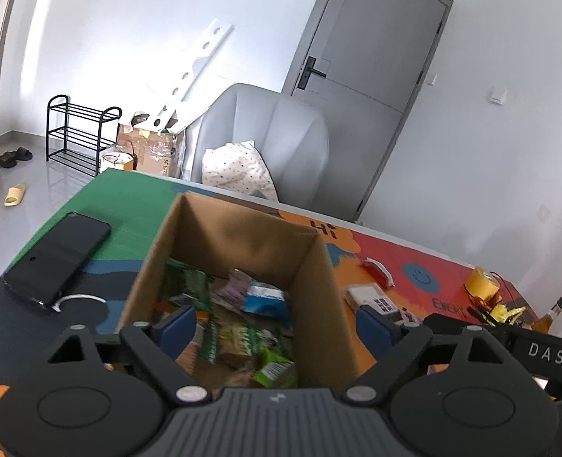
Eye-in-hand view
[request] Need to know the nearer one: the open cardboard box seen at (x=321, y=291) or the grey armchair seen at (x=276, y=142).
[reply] The open cardboard box
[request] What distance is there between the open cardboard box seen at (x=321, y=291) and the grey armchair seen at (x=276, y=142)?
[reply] Approximately 87 cm
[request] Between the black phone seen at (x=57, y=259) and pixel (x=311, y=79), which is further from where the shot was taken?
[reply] Pixel (x=311, y=79)
